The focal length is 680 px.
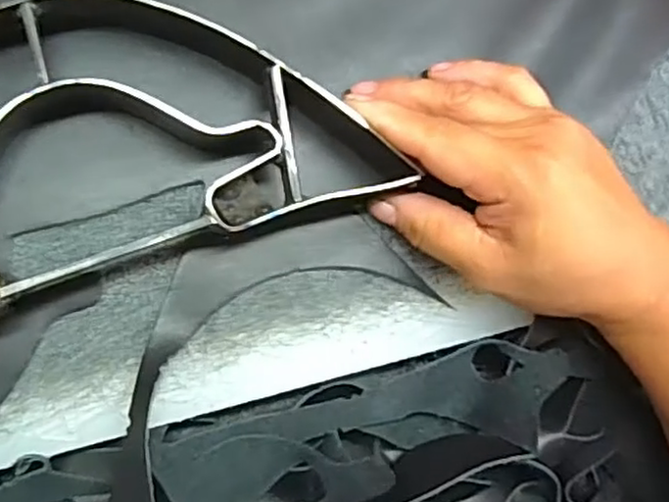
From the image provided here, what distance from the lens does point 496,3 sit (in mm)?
344

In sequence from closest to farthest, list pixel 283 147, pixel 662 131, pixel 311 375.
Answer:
1. pixel 283 147
2. pixel 311 375
3. pixel 662 131

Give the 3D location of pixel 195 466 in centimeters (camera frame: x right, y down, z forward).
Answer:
(-6.4, 9.7, 29.9)

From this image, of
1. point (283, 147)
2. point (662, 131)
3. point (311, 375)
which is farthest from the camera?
point (662, 131)

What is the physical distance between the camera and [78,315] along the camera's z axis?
288 millimetres

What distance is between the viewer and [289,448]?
0.312 meters

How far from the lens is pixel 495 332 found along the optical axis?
1.096 feet

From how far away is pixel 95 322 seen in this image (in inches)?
11.38

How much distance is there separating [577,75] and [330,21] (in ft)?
0.403

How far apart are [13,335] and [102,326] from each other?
1.50 inches

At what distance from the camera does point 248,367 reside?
0.305 metres

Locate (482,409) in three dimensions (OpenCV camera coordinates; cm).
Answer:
(6.9, 7.7, 34.0)

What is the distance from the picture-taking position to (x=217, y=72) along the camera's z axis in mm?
314

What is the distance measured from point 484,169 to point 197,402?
15.5cm

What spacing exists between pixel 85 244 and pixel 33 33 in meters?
0.090

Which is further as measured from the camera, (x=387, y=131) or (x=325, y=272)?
(x=325, y=272)

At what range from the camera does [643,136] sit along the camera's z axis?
0.364 m

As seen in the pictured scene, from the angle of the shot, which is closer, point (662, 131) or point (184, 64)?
point (184, 64)

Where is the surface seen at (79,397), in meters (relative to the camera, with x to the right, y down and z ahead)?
(-0.112, 0.064, 0.284)

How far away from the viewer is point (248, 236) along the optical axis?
30.9 cm

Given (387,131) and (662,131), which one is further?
(662,131)

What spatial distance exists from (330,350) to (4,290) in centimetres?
14.4

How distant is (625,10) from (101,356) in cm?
30.1
